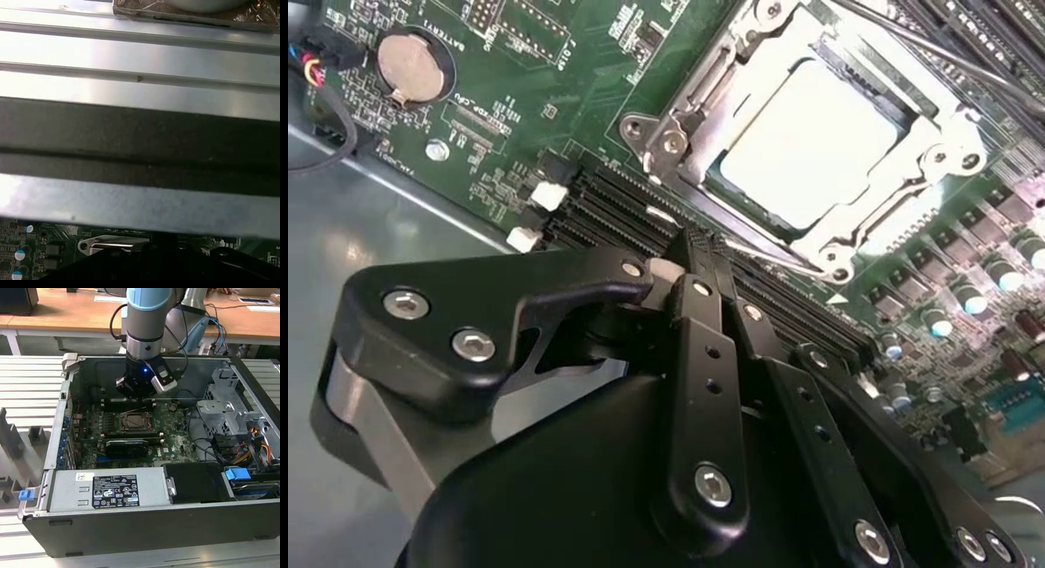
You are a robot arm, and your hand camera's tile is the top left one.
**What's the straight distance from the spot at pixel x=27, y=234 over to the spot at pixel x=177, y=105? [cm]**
16.5cm.

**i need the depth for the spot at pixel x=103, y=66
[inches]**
8.7in.

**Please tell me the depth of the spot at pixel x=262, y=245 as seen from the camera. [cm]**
17.6cm.

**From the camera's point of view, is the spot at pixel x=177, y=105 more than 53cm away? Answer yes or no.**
No.

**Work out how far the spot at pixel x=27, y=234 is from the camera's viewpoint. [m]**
0.179m.

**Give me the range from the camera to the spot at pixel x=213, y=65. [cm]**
21.9cm.

